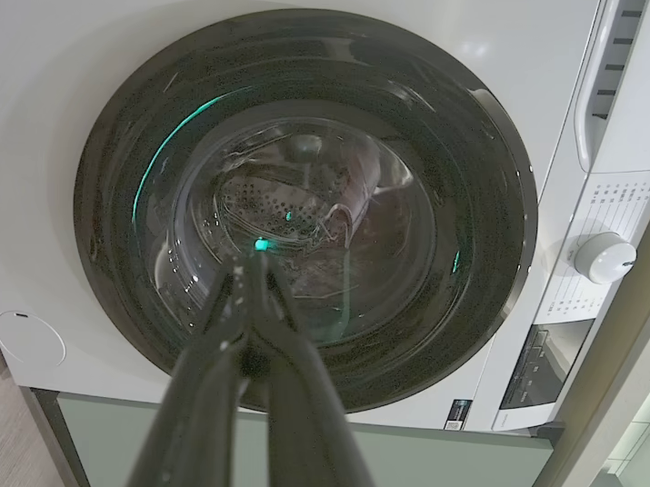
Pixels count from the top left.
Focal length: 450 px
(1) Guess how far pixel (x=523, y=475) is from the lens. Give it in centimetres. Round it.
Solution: Looks like 74 centimetres.
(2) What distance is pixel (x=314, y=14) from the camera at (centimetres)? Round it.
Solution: 37 centimetres.
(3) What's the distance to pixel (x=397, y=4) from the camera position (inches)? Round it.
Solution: I'd say 15 inches.
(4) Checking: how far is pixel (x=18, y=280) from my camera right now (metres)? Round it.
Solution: I'd say 0.56 metres.
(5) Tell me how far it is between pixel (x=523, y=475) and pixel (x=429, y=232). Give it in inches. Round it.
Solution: Close to 19 inches.
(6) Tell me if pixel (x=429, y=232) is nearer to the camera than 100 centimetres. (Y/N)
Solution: Y
